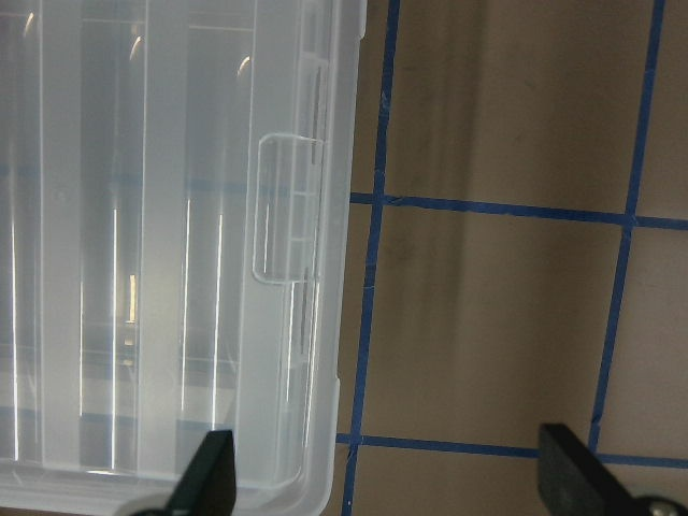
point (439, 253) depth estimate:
47 centimeters.
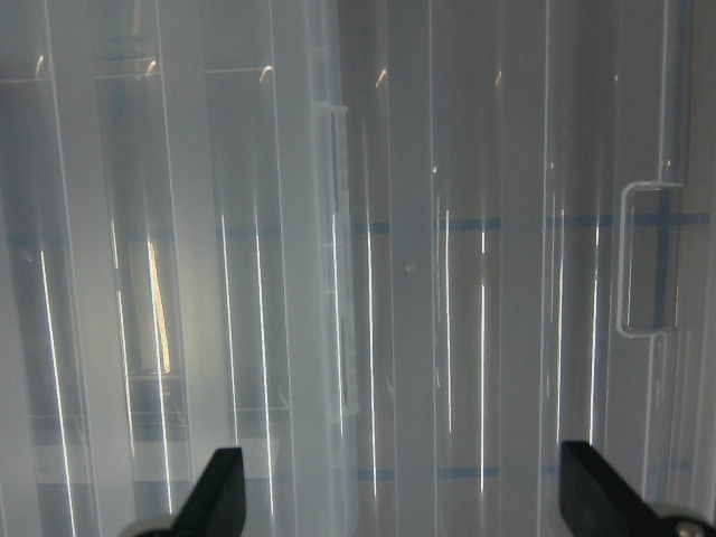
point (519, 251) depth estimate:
47 centimeters.
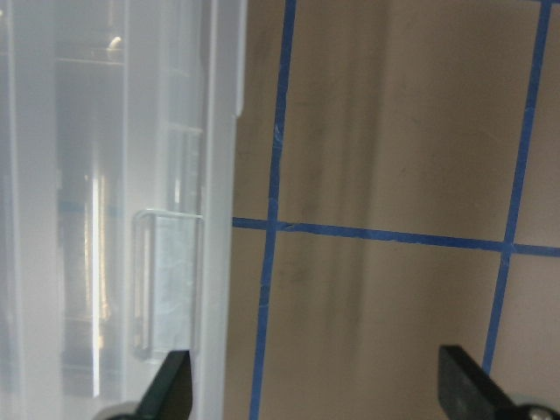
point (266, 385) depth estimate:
42 centimeters.
